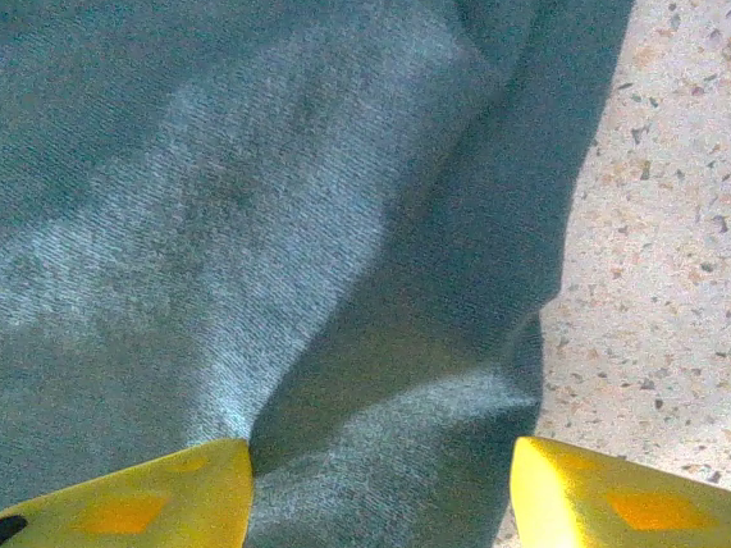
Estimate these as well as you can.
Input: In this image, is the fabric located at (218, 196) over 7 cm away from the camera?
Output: Yes.
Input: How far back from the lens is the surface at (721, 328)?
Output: 12 cm.
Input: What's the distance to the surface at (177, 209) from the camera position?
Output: 10 cm.
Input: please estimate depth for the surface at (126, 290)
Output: 10 cm.
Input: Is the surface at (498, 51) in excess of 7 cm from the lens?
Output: Yes.
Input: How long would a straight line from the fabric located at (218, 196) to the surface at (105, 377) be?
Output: 5 cm.
